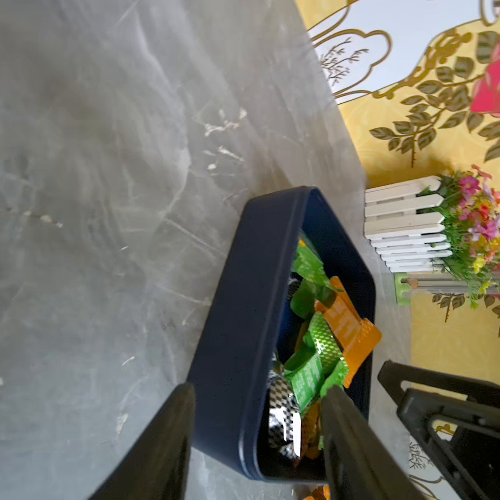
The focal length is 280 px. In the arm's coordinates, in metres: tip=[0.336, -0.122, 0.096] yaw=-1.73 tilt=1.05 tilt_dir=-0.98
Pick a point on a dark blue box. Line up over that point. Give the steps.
Dark blue box: at (252, 323)
Spot straight below the gripper: (121, 361)
Gap right in the image ≈ 0.061 m
Gap up in the image ≈ 0.016 m
Image right, in the arm's axes = (cos(yaw), sin(yaw)) = (cos(-1.73), sin(-1.73)) = (-0.159, -0.987)
Image up, in the arm's axes = (-sin(yaw), cos(yaw)) = (0.987, -0.159)
Move = gap right × image right + gap up × image up = 0.061 × (-0.159, -0.987) + 0.016 × (0.987, -0.159) = (0.006, -0.063) m
New position = tip + move = (0.336, -0.122) + (0.006, -0.063) = (0.342, -0.185) m
Distance to move = √(0.006² + (-0.063)²) = 0.063 m
Lined up already (within 0.02 m)? 0.063 ≥ 0.02, so no
